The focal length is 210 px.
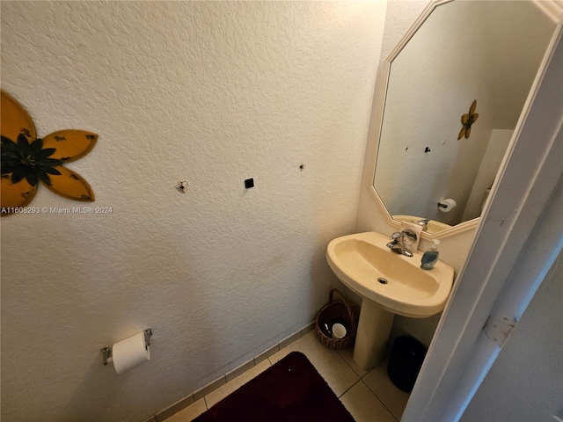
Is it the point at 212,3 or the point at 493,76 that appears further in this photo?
the point at 493,76

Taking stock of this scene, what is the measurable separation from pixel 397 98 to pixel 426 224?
25.4 inches

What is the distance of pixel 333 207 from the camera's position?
3.93 feet

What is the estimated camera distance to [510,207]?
0.36 metres

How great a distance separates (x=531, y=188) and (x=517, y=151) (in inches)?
2.5

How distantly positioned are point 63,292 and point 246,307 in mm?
717

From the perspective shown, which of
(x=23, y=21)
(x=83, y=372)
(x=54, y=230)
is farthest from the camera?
(x=83, y=372)

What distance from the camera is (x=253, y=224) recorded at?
95 cm

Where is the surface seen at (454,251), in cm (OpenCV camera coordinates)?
(79, 18, 94)

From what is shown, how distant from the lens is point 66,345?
0.72 m

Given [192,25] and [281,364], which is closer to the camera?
[192,25]

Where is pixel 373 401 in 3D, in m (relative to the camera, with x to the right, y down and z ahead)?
(0.50, 1.03, 1.12)

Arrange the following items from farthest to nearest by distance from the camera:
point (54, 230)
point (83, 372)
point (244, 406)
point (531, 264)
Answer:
point (244, 406)
point (83, 372)
point (54, 230)
point (531, 264)

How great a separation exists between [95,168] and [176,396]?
1.16m

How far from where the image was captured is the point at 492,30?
2.52 feet

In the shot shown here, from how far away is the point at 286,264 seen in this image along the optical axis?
115cm

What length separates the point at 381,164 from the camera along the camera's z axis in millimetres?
1152

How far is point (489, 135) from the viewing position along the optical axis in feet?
2.67

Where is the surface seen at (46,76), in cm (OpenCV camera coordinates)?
(-57, -33, 50)

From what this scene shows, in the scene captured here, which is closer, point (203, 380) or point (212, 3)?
point (212, 3)

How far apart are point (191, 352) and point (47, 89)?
3.67ft

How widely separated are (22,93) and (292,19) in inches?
32.1

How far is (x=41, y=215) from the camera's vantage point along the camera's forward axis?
1.89ft
